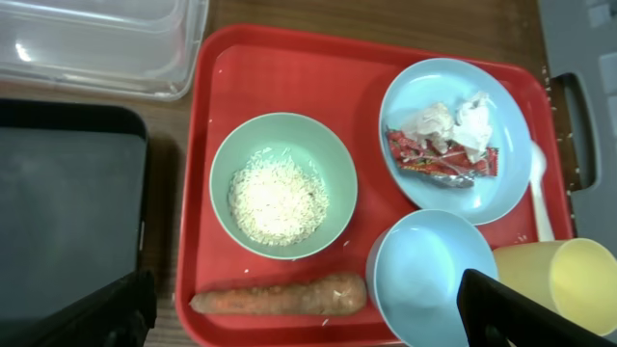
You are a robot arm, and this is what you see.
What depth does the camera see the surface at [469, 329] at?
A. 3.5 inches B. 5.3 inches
A.
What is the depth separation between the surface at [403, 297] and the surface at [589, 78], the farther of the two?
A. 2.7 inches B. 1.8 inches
A.
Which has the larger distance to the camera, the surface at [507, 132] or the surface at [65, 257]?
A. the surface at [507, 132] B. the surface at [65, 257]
A.
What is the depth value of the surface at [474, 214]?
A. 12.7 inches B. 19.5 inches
A.
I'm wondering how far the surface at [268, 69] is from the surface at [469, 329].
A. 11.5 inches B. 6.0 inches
A.
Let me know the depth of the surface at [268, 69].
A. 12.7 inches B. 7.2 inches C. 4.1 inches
A.
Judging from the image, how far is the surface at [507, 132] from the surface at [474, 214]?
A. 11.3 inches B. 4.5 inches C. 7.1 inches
B.
